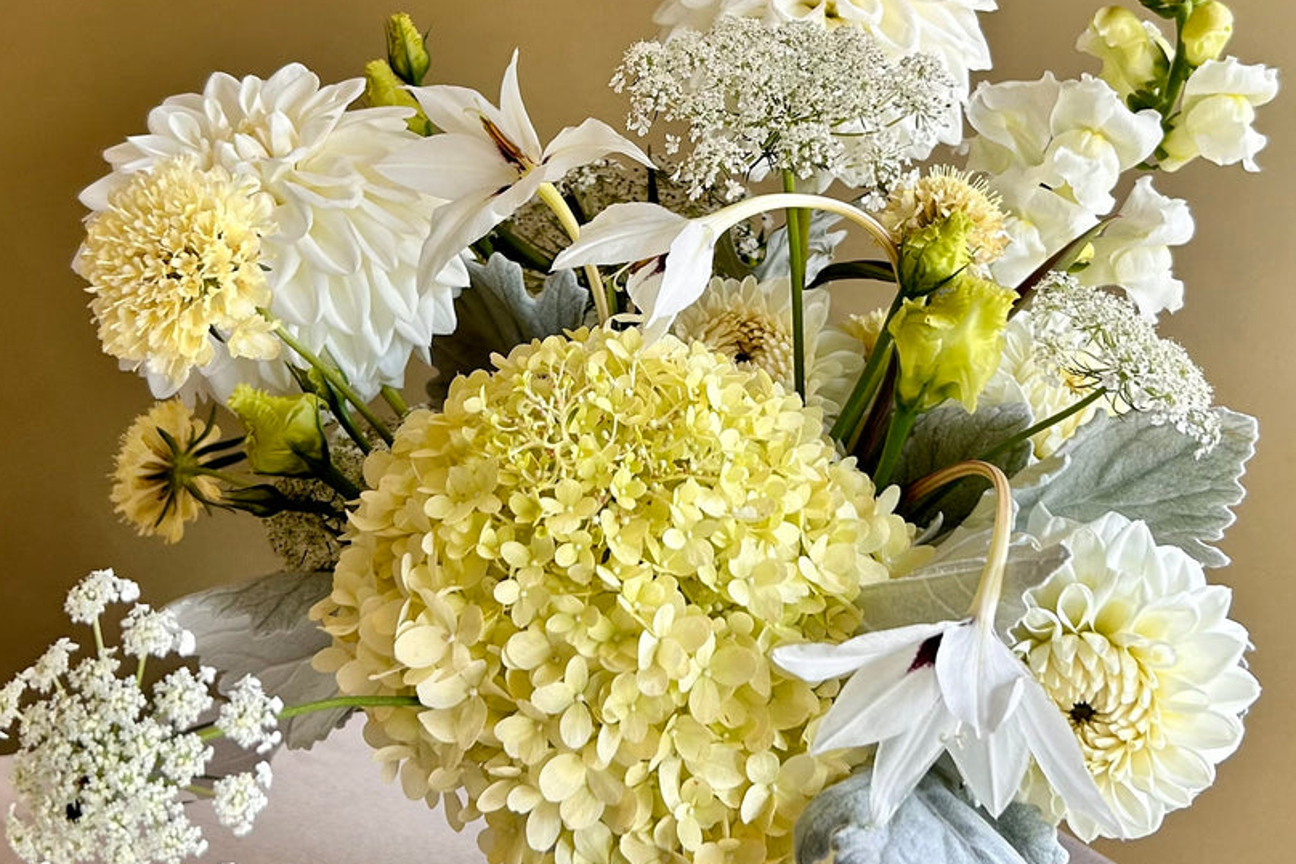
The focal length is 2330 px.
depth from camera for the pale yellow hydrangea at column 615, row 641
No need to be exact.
~68 cm
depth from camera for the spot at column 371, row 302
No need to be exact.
~77 cm
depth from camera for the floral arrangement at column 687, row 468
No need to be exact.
~69 cm
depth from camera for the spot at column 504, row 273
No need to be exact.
~82 cm
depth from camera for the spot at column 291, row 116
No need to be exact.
~79 cm
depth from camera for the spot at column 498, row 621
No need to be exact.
~68 cm
